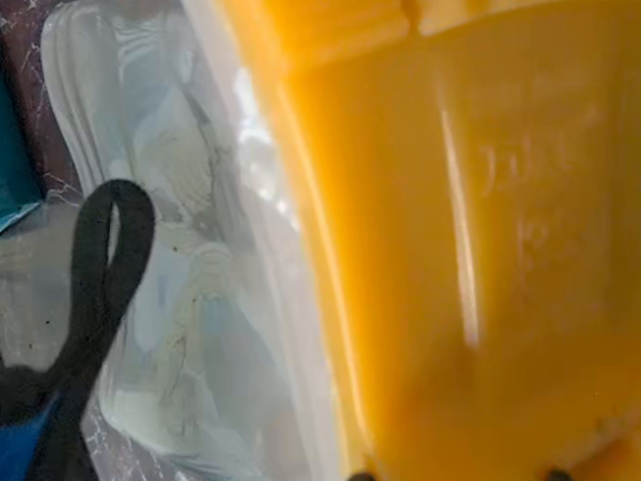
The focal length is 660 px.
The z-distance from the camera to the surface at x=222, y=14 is 8.2 cm.
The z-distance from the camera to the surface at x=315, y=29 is 7.9 cm.
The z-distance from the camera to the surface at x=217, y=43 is 8.7 cm.
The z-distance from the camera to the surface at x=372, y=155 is 8.5 cm.
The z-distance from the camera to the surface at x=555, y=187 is 9.6 cm.
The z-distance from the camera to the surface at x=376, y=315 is 9.2 cm.
